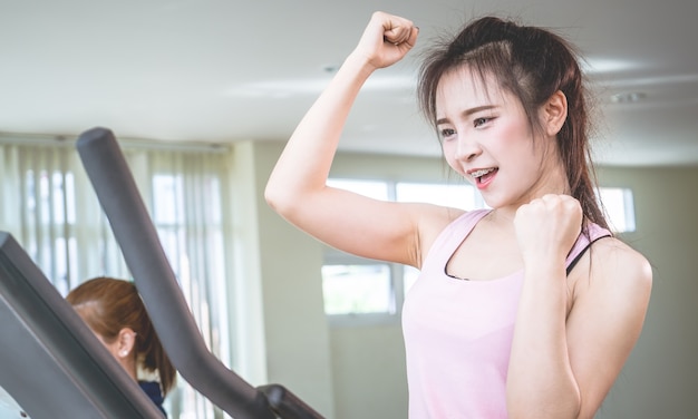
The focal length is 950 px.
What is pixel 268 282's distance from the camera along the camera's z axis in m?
7.82

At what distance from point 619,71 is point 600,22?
47.6 inches

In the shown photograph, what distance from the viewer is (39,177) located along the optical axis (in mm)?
7086

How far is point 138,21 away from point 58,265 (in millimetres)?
3007

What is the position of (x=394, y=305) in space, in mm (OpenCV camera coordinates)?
(409, 874, 8641)

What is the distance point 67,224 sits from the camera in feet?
23.4

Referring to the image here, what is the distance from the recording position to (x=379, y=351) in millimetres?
8477

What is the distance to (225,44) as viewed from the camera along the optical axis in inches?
198

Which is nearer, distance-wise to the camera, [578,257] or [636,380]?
[578,257]

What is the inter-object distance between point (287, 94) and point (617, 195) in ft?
16.8

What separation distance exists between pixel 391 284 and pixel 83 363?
27.1 ft

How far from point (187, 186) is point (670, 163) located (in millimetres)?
5364

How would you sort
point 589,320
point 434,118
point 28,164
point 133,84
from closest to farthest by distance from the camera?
point 589,320, point 434,118, point 133,84, point 28,164

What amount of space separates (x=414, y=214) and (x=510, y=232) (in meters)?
0.14

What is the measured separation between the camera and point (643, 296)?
91cm

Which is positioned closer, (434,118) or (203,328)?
(434,118)

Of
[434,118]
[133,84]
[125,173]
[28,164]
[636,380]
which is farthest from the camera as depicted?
[636,380]

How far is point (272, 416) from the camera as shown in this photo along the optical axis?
1.72 feet

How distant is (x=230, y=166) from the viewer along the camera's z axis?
26.7 ft

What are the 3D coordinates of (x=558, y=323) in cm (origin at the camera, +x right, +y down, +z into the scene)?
(19, 10, 86)

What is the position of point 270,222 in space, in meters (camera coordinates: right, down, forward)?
(-0.65, 0.11, 7.91)

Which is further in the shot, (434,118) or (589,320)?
(434,118)

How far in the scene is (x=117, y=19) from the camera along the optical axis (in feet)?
14.8
